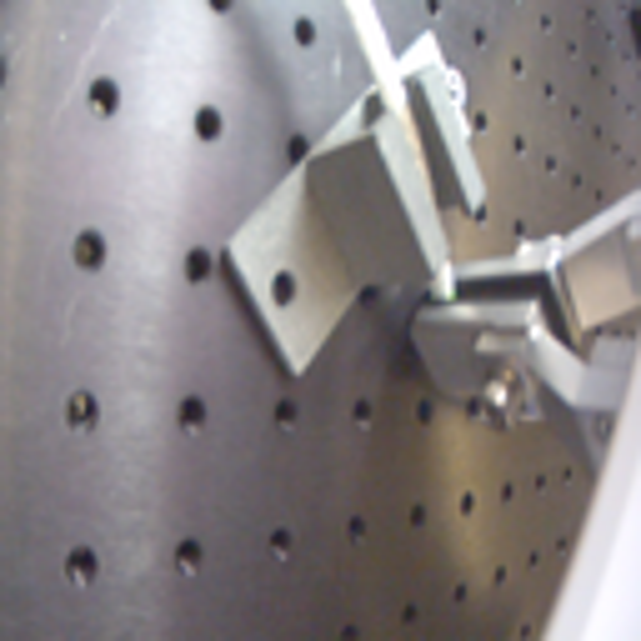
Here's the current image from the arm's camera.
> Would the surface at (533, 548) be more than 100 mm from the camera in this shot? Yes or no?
yes
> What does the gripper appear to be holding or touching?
A thin, pale cable or rod
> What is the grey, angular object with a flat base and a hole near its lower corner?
A metal bracket or fixture
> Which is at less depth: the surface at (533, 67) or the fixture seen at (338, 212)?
fixture seen at (338, 212)
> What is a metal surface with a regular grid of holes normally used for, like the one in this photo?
It is used for bolting down parts and equipment so that they stay in place.
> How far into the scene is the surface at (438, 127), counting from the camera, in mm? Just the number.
120
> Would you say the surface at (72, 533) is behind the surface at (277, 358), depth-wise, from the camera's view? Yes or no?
no
